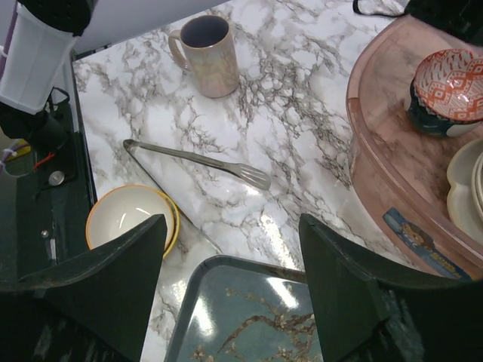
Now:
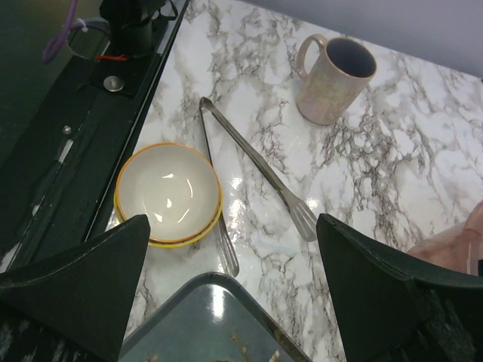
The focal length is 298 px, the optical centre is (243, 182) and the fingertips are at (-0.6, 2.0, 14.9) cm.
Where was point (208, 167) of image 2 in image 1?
[150, 191]
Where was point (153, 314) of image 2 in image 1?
[179, 318]
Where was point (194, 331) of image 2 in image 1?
[217, 311]
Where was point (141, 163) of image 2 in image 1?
[99, 218]
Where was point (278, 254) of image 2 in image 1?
[250, 215]
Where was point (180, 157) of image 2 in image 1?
[125, 196]
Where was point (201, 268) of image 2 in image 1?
[197, 263]
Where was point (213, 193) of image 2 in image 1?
[163, 205]
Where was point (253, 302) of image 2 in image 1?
[250, 262]
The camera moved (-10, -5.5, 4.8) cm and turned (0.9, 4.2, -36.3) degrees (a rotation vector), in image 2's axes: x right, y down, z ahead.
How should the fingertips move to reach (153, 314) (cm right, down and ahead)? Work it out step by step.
Match in image 1: (179, 318)
Lens distortion: small
Corrected for the turn = (179, 318) rotated by (-0.9, -4.2, 36.3) degrees = (84, 254)
Shift in x = 84 - 153 = -69 px
Pixels from centre = 84 - 243 = -159 px
Depth = (focal length × move right - pixels from centre × move ahead) / shift = (298 × (-10) - (-159) × 4.8) / (-69) = (-2980 - (-763.2)) / (-69) = -2216.8 / (-69) = 32.1 cm
Right of the camera ≈ -9.8 cm
Down from the camera ≈ 14.5 cm
From the fingertips = (right, down, depth) - fingertips = (-9.8, 14.5, 32.1) - (-0.6, 2.0, 14.9) = (-9.2, 12.5, 17.2) cm
Would closing now pinch that exact spot? no
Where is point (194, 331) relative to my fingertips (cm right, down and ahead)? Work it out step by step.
Match in image 1: (217, 311)
Lens distortion: small
Corrected for the turn = (217, 311) rotated by (-0.9, -4.2, 36.3) degrees = (121, 270)
Shift in x = 121 - 194 = -73 px
Pixels from centre = 121 - 243 = -122 px
Depth = (focal length × move right - pixels from centre × move ahead) / shift = (298 × (-10) - (-122) × 4.8) / (-73) = (-2980 - (-585.6)) / (-73) = -2394.4 / (-73) = 32.8 cm
Right of the camera ≈ -5.5 cm
Down from the camera ≈ 16.6 cm
From the fingertips = (right, down, depth) - fingertips = (-5.5, 16.6, 32.8) - (-0.6, 2.0, 14.9) = (-4.9, 14.6, 17.9) cm
Would closing now pinch that exact spot? no
